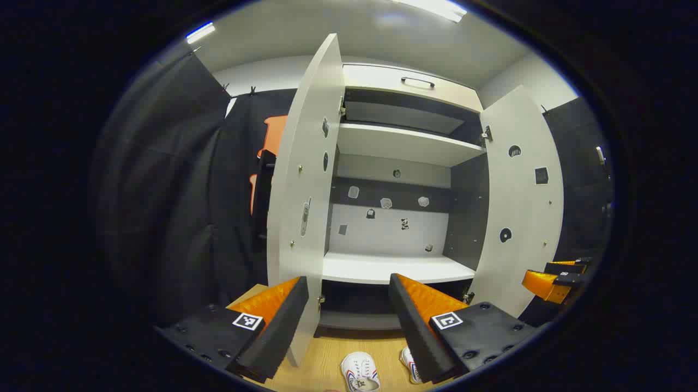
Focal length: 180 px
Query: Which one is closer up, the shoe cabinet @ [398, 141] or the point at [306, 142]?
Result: the point at [306, 142]
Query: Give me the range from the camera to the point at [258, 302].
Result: 8.9 cm
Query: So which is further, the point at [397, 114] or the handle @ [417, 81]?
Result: the point at [397, 114]
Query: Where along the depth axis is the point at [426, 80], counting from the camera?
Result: 45.5 cm
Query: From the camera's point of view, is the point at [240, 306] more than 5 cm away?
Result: yes
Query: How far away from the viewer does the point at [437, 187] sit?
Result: 61.2 cm
